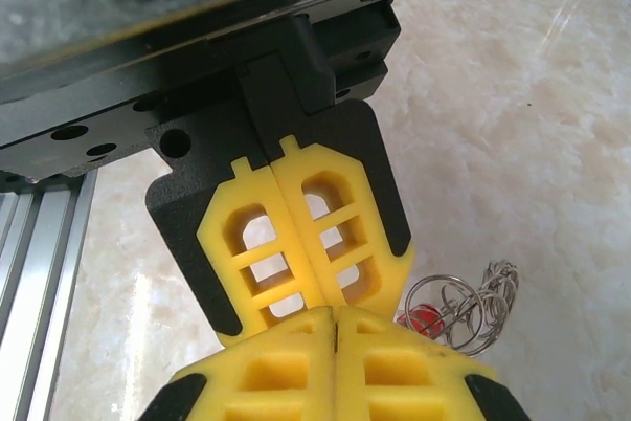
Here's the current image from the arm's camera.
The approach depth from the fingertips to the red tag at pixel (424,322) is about 16 centimetres.
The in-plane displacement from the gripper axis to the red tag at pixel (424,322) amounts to 7 centimetres to the right and 16 centimetres down.
